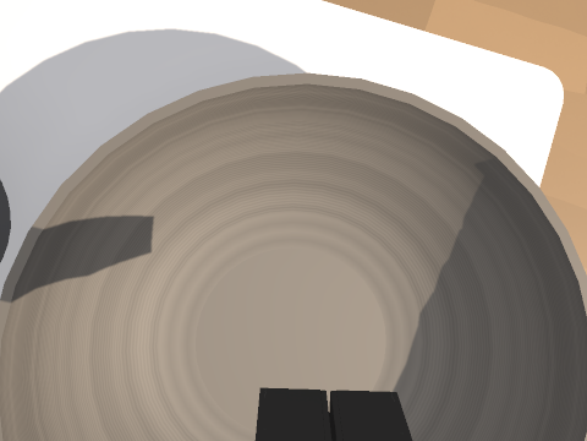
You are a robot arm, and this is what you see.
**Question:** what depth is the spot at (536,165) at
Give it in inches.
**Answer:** Around 8.2 inches

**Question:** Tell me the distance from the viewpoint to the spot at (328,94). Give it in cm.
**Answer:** Around 15.5 centimeters

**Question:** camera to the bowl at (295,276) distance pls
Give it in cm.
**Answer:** Around 19.6 centimeters

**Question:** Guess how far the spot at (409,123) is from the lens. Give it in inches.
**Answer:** Around 6.4 inches

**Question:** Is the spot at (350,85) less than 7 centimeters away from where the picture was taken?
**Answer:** No

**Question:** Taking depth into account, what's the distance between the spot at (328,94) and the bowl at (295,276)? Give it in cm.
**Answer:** Around 7.0 centimeters

